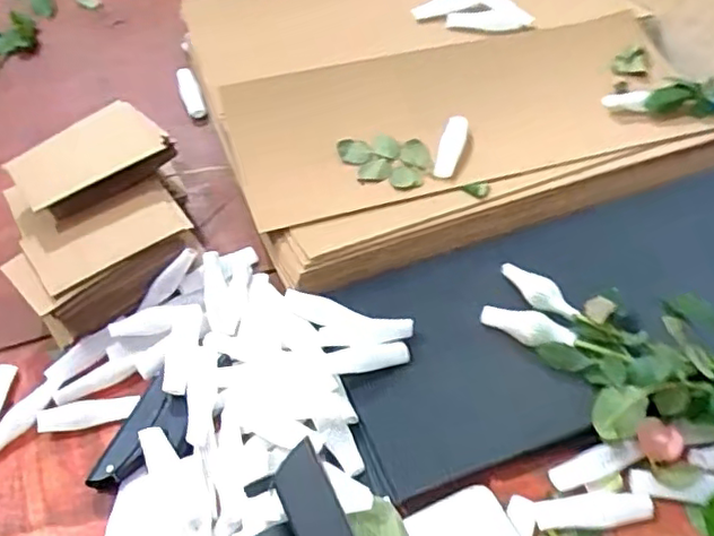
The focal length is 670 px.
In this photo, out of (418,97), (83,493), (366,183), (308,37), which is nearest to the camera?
(83,493)

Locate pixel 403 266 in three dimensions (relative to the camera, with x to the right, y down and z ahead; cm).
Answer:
(4.7, -0.2, 68.3)

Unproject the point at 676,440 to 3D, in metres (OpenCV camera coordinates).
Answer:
(0.280, 0.151, 0.605)

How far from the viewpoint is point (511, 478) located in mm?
592

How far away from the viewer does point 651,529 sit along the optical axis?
0.57 meters

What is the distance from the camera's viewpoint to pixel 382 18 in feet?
3.61

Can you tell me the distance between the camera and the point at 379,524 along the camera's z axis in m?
0.53

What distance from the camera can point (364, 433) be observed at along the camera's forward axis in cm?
59.7

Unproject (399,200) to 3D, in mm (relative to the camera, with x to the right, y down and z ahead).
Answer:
(46, -73, 734)

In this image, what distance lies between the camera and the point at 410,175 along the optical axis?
0.75 metres

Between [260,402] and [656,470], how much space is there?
344 mm

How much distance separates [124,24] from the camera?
3.305 feet

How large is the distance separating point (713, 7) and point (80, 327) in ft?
2.84

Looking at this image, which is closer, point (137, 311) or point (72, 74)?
point (137, 311)

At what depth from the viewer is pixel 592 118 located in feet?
2.83

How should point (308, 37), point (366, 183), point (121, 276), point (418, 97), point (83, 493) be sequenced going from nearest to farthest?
point (83, 493), point (121, 276), point (366, 183), point (418, 97), point (308, 37)

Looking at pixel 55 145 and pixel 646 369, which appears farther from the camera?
pixel 55 145

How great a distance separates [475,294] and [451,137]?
21.1 centimetres

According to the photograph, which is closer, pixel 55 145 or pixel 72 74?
pixel 55 145

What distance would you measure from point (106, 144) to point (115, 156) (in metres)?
0.02

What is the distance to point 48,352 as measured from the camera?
0.65m

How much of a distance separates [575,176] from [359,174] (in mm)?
236

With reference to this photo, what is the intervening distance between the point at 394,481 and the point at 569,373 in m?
0.19
